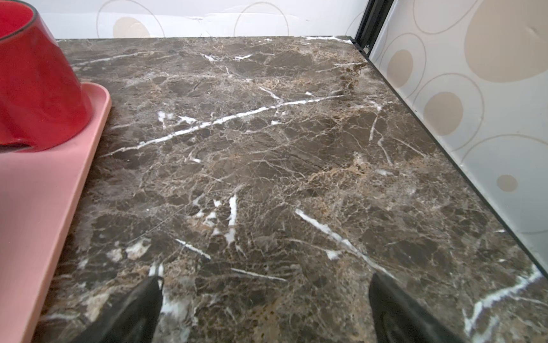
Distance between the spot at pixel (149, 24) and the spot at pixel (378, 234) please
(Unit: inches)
It's about 17.1 inches.

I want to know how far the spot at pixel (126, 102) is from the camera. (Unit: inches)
Approximately 9.2 inches.

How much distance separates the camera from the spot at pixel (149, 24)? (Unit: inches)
Approximately 13.4 inches.

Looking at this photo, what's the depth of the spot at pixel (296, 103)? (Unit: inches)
The spot at pixel (296, 103) sits about 10.3 inches away.

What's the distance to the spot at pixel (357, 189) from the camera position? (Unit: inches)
That's 8.0 inches.

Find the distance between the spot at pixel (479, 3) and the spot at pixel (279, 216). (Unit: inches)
I get 13.1 inches.

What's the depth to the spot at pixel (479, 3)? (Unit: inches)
Estimated at 10.1 inches.

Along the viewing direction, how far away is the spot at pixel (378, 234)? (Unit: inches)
Close to 7.1 inches.

